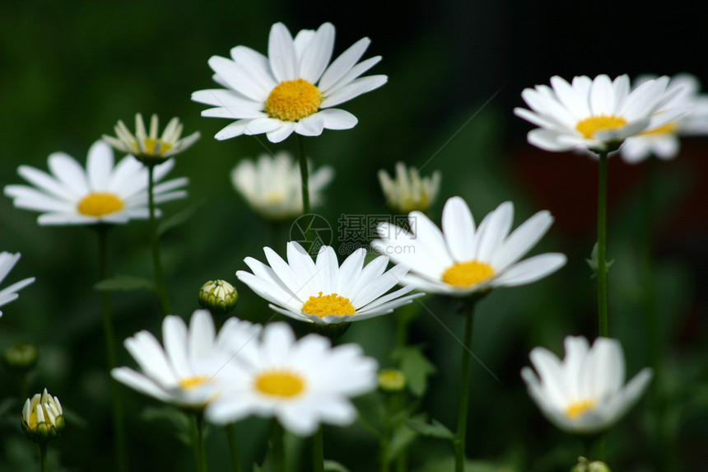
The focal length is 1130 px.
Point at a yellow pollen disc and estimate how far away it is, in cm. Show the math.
Pixel: (293, 100)
Opposite edges: (265, 107), (321, 94)
Apparent size = √((321 - 265)² + (107 - 94)²) = 57 px
True size ≈ 1.4 cm
Distance = focal length × true size / apparent size = 1130 × 1.4 / 57 = 27.8 cm
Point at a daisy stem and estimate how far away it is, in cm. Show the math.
Pixel: (603, 245)
Opposite edges: (603, 152), (603, 335)
Apparent size = 335 - 152 = 183 px
True size ≈ 3.9 cm
Distance = focal length × true size / apparent size = 1130 × 3.9 / 183 = 24.1 cm
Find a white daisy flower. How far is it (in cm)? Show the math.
Pixel: (289, 86)
Opposite edges: (192, 99), (379, 59)
Apparent size = √((379 - 192)² + (99 - 59)²) = 191 px
True size ≈ 4.8 cm
Distance = focal length × true size / apparent size = 1130 × 4.8 / 191 = 28.4 cm
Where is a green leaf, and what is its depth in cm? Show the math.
Pixel: (124, 283)
Opposite edges: (93, 286), (154, 283)
Apparent size = √((154 - 93)² + (286 - 283)²) = 61 px
True size ≈ 1.5 cm
Distance = focal length × true size / apparent size = 1130 × 1.5 / 61 = 27.8 cm
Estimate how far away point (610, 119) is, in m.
0.26
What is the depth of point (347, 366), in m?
0.20
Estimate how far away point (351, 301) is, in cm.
25.1
